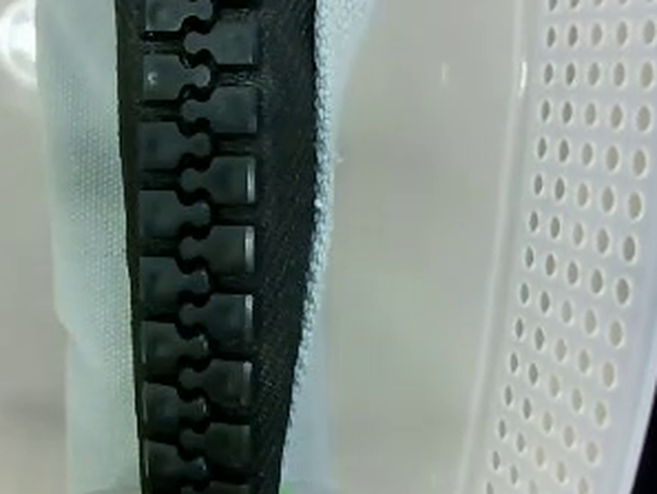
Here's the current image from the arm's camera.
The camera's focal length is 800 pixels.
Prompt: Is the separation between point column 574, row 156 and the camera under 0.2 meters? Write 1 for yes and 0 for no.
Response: 0

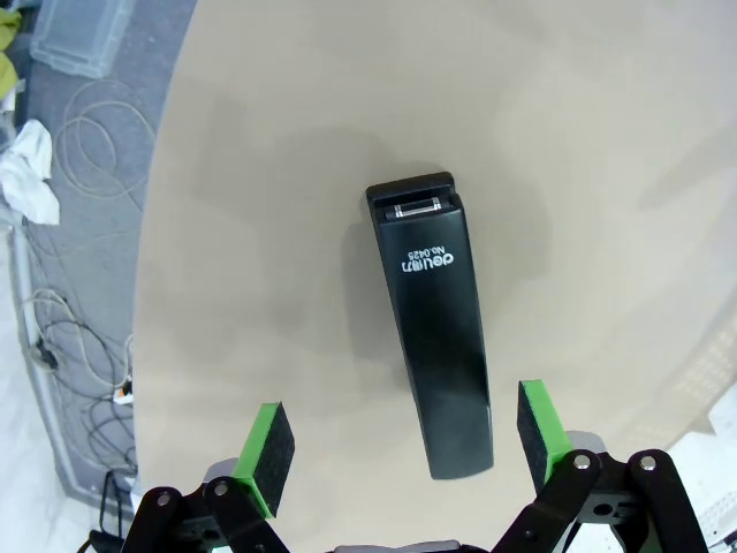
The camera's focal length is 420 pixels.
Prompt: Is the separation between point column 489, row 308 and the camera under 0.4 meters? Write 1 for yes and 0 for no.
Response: 1

